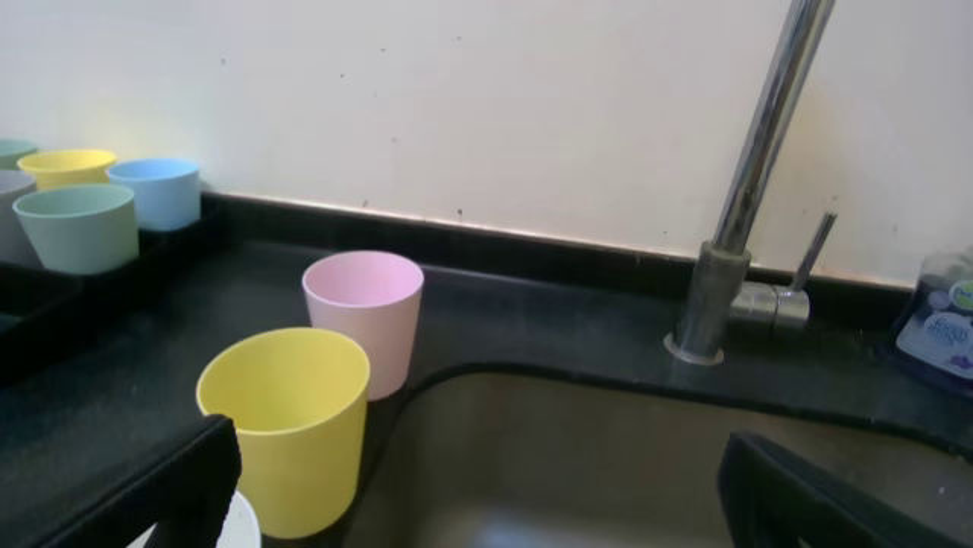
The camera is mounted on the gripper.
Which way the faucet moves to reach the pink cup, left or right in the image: left.
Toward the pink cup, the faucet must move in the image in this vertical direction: down.
